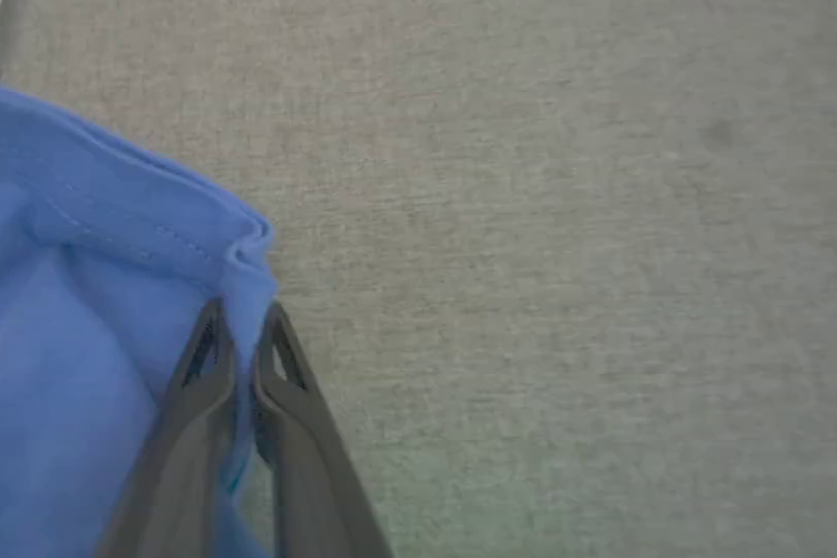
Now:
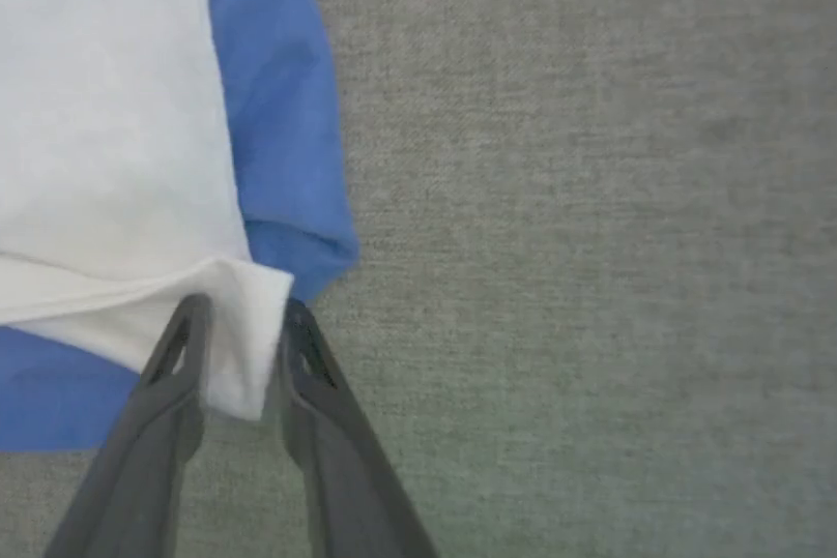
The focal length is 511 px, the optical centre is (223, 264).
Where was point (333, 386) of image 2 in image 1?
on the gripper
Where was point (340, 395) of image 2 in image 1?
on the gripper
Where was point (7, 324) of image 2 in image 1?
out of view
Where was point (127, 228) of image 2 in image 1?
out of view
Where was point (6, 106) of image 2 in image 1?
out of view
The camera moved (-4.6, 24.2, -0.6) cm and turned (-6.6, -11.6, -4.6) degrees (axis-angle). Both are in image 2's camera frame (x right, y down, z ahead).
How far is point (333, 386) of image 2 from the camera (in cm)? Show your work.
Match in image 1: it moves with the camera, so can't triangulate
Depth: about 7.8 cm
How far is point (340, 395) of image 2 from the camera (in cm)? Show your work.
Match in image 1: it moves with the camera, so can't triangulate
Depth: about 7.6 cm
